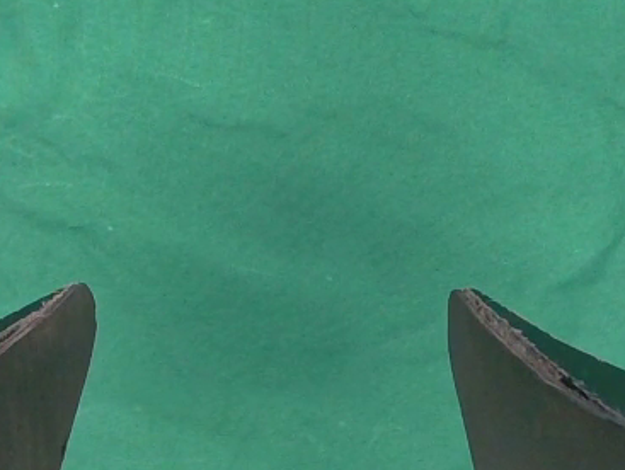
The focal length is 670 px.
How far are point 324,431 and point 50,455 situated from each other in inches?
7.38

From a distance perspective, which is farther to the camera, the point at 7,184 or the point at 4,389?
the point at 7,184

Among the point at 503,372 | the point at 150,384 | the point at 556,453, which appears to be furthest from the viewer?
the point at 150,384

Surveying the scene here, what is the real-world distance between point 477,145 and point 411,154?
0.028 m

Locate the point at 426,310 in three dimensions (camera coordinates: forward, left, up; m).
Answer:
(0.289, -0.049, -0.032)

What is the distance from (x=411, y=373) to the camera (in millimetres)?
294

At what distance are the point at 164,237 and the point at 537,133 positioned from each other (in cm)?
16.1

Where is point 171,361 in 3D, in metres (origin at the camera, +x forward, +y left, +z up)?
(0.286, 0.061, -0.054)

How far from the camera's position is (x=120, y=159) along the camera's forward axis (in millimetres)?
270

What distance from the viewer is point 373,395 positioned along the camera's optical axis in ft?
0.966

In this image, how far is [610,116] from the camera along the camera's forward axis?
281mm

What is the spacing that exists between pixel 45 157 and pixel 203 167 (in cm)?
6.4

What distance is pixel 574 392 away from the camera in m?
0.089

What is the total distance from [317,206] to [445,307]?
0.070 meters

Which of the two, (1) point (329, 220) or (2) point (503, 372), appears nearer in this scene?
(2) point (503, 372)

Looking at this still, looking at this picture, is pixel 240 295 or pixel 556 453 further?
pixel 240 295

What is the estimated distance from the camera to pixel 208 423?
0.958 ft

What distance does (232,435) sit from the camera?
0.293 meters

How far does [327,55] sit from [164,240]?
0.332ft

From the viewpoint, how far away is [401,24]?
26.9cm

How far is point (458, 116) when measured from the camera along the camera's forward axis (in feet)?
0.907

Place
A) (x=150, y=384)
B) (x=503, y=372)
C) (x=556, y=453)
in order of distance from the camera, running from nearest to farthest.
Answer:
(x=556, y=453), (x=503, y=372), (x=150, y=384)

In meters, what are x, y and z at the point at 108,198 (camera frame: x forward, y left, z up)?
(0.272, 0.084, 0.015)
